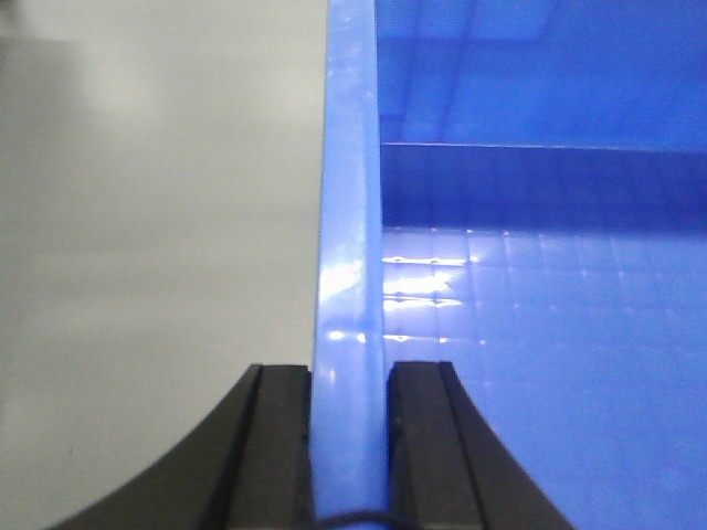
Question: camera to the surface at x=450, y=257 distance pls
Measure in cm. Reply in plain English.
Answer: Seen from the camera, the surface at x=450, y=257 lies at a depth of 30.1 centimetres.

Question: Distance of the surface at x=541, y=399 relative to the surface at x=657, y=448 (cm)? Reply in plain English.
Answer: The surface at x=657, y=448 and the surface at x=541, y=399 sit about 5.3 centimetres from each other.

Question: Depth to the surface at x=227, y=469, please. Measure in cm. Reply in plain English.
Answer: The surface at x=227, y=469 lies at roughly 7.7 centimetres from the camera.

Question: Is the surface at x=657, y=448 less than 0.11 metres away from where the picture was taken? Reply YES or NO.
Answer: NO

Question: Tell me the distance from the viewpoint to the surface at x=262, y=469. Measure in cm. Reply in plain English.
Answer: From the viewpoint of this photo, the surface at x=262, y=469 is 8.2 centimetres away.

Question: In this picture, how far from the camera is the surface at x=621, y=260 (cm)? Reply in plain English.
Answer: The z-distance from the camera to the surface at x=621, y=260 is 31.3 centimetres.

